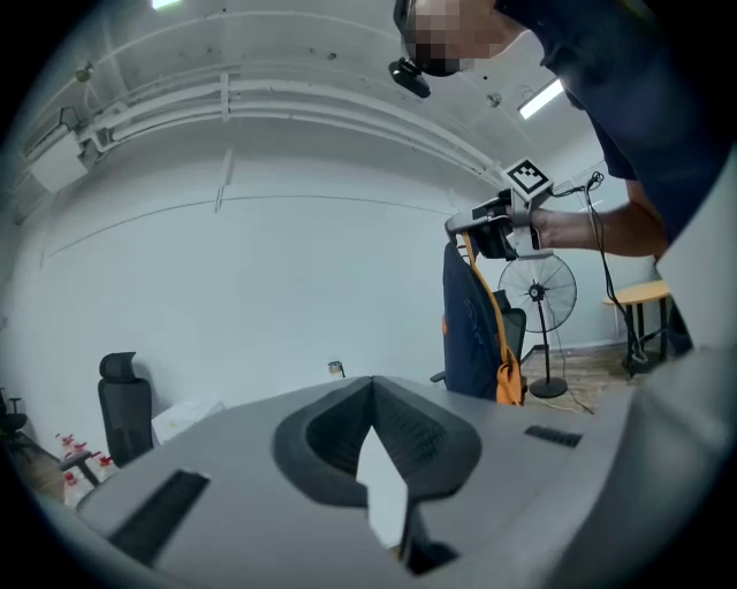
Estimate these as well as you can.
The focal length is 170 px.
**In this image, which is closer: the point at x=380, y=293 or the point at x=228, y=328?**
The point at x=228, y=328

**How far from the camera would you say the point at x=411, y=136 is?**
1.29 m

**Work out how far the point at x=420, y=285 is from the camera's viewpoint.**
1.41 m

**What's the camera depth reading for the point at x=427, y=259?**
1.51 m

